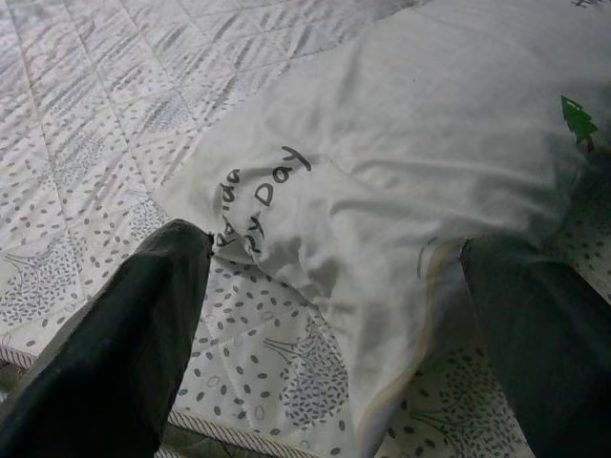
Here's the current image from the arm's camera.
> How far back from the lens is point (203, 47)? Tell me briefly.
Somewhere near 634 mm.
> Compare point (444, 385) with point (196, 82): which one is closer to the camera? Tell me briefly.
That's point (444, 385).
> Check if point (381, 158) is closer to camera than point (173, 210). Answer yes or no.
Yes.
